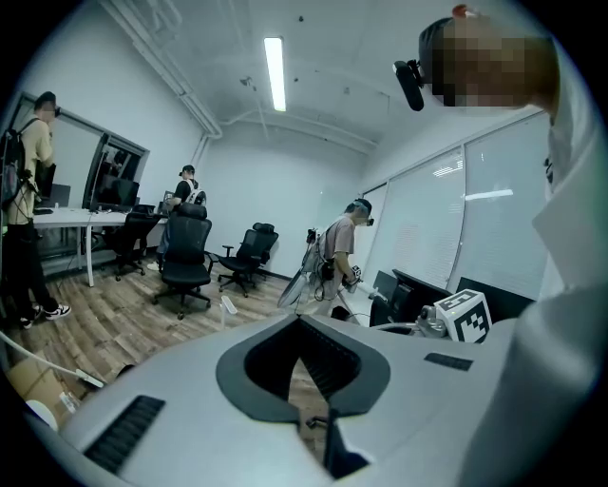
the depth at the spot at pixel column 253, row 190? -> It's about 9.8 feet away.
How far away does the spot at pixel column 367, row 206 sit from the point where this was shot? -> Depth: 4.0 feet.
Need to know the nearer one: the spot at pixel column 262, row 177 or the spot at pixel column 315, row 253. -> Should be the spot at pixel column 315, row 253.
Estimate how far the spot at pixel column 262, row 177 lies from the spot at pixel column 253, row 190 in the physical scene. -> It's about 1.2 feet.
Distance from the spot at pixel column 287, row 239 to the spot at pixel column 275, row 226? -> 1.2 feet or so.
How much distance separates the camera from the spot at pixel column 287, row 239? -> 10.3 feet from the camera.
How far does the spot at pixel column 240, row 233 lie from the point of view of this shot? -> About 10.0 feet from the camera.
Tell me if the spot at pixel column 275, row 226 is nearer to the camera than 25 feet. -> yes
